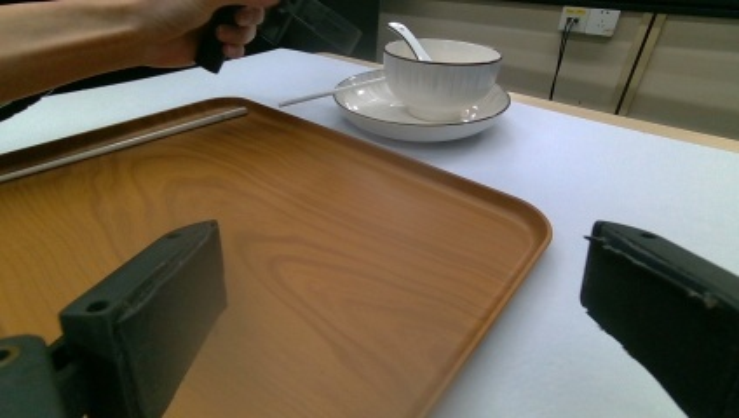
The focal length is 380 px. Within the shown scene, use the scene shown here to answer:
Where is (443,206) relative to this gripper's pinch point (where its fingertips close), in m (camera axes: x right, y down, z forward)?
(0.044, -0.008, 0.156)

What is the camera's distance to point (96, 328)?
0.05 m

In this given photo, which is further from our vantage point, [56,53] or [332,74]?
[332,74]

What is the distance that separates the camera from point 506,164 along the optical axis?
1.078ft

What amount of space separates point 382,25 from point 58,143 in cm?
169.1

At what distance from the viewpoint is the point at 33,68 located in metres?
0.26

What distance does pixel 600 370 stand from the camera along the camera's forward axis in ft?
0.56

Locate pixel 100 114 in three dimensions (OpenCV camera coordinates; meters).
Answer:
(-0.293, -0.103, 0.411)

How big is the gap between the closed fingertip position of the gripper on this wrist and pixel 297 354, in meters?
0.09

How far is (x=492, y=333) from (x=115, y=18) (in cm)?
33.7

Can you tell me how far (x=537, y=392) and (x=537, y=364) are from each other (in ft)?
0.05

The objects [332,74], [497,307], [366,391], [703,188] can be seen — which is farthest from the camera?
[332,74]

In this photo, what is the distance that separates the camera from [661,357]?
0.237 feet

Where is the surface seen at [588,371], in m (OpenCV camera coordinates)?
(0.099, 0.073, 0.169)

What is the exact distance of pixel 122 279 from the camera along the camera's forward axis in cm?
6.3

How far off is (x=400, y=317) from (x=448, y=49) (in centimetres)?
32.7

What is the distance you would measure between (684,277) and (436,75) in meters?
0.30

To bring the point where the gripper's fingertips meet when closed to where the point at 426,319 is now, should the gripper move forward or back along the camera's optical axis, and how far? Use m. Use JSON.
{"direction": "forward", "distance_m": 0.076}

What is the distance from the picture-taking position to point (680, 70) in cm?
122.1

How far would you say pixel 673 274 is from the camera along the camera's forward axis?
0.224 ft

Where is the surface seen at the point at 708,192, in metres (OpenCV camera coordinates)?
(0.265, -0.013, 0.293)

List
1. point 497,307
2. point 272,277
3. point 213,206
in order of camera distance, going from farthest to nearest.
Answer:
point 213,206, point 272,277, point 497,307

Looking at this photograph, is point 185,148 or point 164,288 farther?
point 185,148

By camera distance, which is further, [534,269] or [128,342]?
[534,269]

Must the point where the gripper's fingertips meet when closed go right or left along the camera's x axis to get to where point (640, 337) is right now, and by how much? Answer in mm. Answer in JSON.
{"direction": "right", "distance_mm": 47}

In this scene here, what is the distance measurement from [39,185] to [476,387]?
13.40 inches

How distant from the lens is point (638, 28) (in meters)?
1.24
